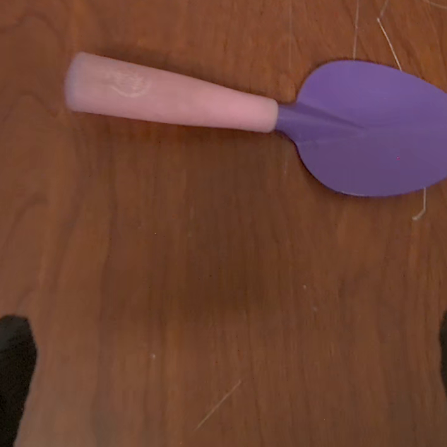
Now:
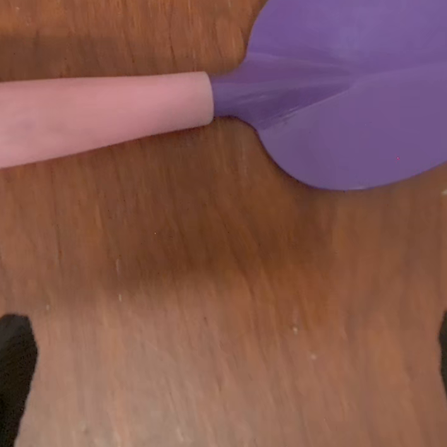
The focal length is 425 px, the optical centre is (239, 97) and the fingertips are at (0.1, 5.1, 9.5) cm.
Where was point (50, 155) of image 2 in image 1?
[176, 120]
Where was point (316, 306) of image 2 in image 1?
[321, 274]
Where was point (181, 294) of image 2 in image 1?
[230, 242]
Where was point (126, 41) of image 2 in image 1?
[222, 72]
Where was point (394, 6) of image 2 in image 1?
[392, 90]
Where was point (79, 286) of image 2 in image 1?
[163, 220]
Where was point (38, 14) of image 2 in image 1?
[170, 44]
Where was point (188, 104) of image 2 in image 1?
[262, 115]
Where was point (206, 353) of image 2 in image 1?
[241, 287]
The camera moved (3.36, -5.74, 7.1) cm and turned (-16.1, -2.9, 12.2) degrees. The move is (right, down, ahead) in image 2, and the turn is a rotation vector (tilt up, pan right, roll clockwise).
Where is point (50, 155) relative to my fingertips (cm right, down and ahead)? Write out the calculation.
Same point in image 1: (176, 120)
Lens distortion: small
Without the rotation = (176, 120) rotated by (16.1, 2.9, -12.2) degrees = (190, 11)
Parallax in y = 11 - 155 = -144 px
Pixels from centre = 11 - 97 = -86 px
Depth = (focal length * move down - pixels from centre * move ahead) / parallax = (425 * (-5.74) - (-86) * 7.1) / (-144) = (-2439.5 - (-610.6)) / (-144) = -1828.9 / (-144) = 12.7 cm
Right of the camera = (x - centre x) * depth / focal length = (50 - 239) * 12.7 / 425 = -5.6 cm
Down from the camera = (y - centre y) * depth / focal length = (155 - 97) * 12.7 / 425 = 1.7 cm
From the fingertips = (right, down, depth) - fingertips = (-5.6, 1.7, 12.7) - (0.1, 5.1, 9.5) = (-5.7, -3.4, 3.2) cm
Between the fingers? no
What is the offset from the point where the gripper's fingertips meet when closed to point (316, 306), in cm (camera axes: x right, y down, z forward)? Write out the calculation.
Same point in image 1: (321, 274)
Lens distortion: small
Without the rotation = (321, 274) rotated by (16.1, 2.9, -12.2) degrees = (359, 126)
Parallax in y = 126 - 306 = -180 px
Pixels from centre = 126 - 97 = 29 px
Depth = (focal length * move down - pixels from centre * move ahead) / parallax = (425 * (-5.74) - 29 * 7.1) / (-180) = (-2439.5 - 205.9) / (-180) = -2645.4 / (-180) = 14.7 cm
Right of the camera ≈ 2.7 cm
Down from the camera ≈ 6.7 cm
From the fingertips = (right, down, depth) - fingertips = (2.7, 6.7, 14.7) - (0.1, 5.1, 9.5) = (2.6, 1.6, 5.2) cm
Between the fingers? no
